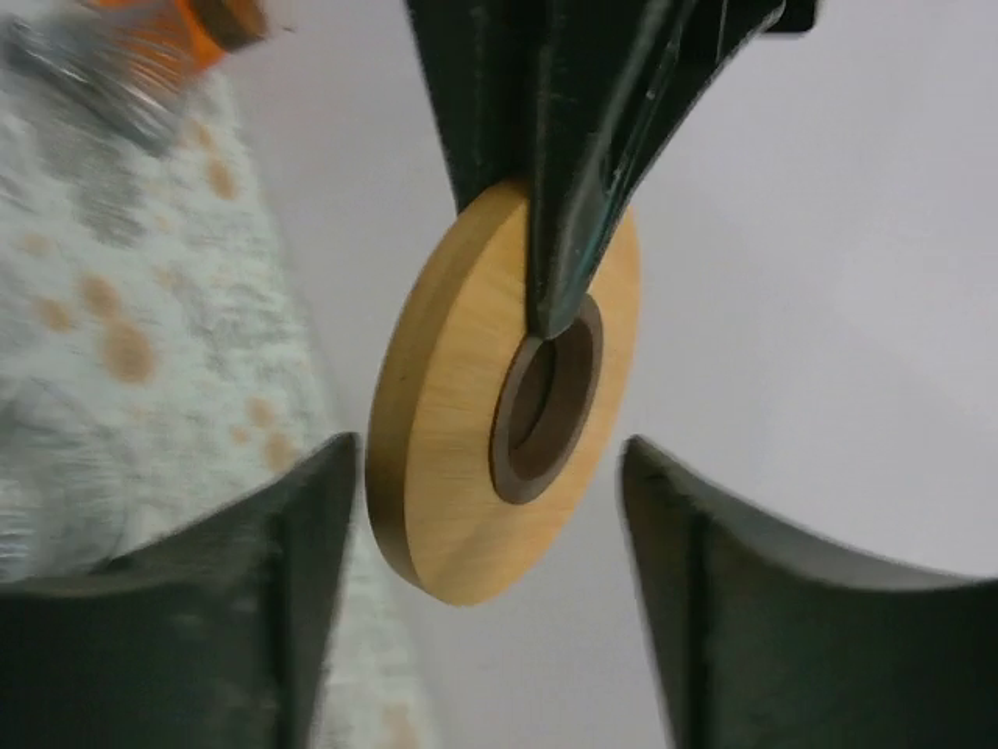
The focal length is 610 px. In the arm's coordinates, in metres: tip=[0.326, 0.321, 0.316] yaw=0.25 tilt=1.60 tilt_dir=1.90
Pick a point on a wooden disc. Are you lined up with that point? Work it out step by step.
Wooden disc: at (462, 542)
Spot straight below the gripper: (487, 448)
Gap right in the image ≈ 0.012 m, after correcting for the viewing angle (in raw pixels, the point is left of the landing spot)
Gap up in the image ≈ -0.017 m
Image right, in the arm's axes = (cos(yaw), sin(yaw)) = (cos(0.25), sin(0.25)) = (0.969, 0.247)
Image up, in the arm's axes = (-sin(yaw), cos(yaw)) = (-0.247, 0.969)
Move = gap right * image right + gap up * image up = 0.012 * (0.969, 0.247) + (-0.017) * (-0.247, 0.969) = (0.016, -0.014) m
Goal = tip + move = (0.326, 0.321) + (0.016, -0.014) = (0.342, 0.307) m
Distance to move = sqrt(0.016^2 + (-0.014)^2) = 0.021 m
Lined up (within 0.02 m)? 0.021 >= 0.02, so no
